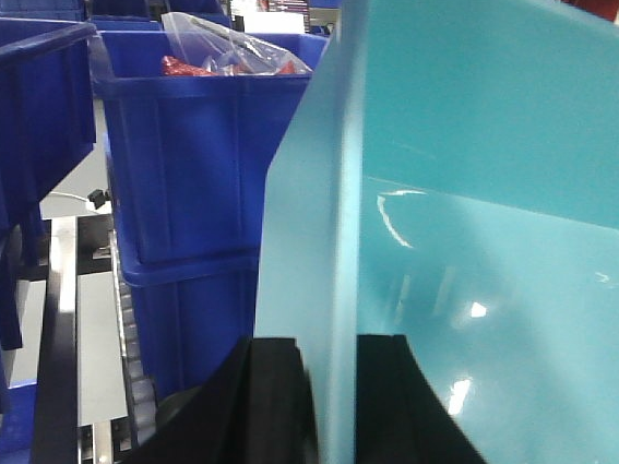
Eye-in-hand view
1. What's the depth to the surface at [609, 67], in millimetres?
229mm
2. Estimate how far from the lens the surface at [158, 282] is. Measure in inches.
21.9in
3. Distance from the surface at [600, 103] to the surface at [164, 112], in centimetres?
35.4cm
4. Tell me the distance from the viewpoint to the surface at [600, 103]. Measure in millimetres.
239mm
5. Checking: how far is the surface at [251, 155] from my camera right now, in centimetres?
52.5cm
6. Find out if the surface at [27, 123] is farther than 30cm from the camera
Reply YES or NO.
YES
